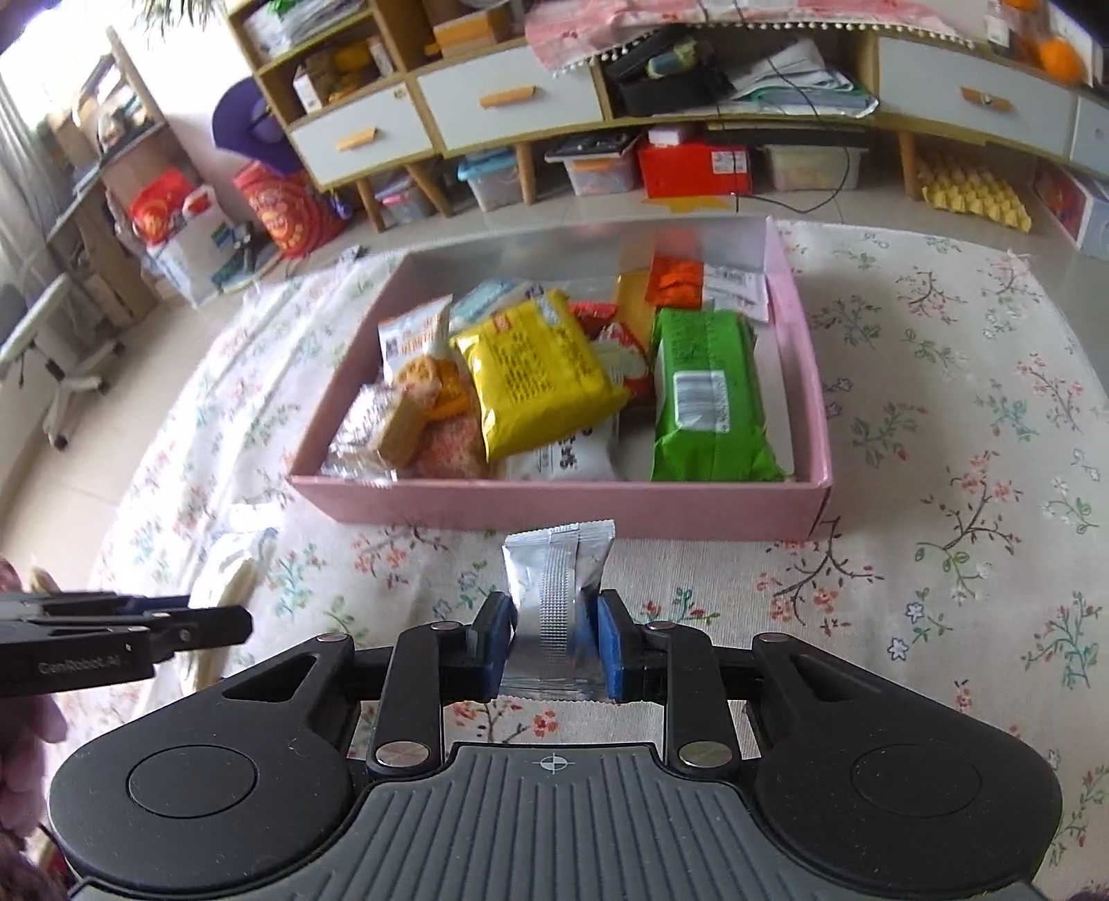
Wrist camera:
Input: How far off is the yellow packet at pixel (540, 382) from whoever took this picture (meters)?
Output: 0.207 m
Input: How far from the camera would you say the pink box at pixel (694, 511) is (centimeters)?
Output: 19.5 cm
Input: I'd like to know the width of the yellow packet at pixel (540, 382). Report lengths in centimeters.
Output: 5.2 cm
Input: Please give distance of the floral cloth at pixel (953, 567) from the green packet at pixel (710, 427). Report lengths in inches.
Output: 5.0 in
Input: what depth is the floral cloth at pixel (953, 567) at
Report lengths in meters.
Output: 0.172 m
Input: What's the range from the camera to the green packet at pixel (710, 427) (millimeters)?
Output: 193 mm
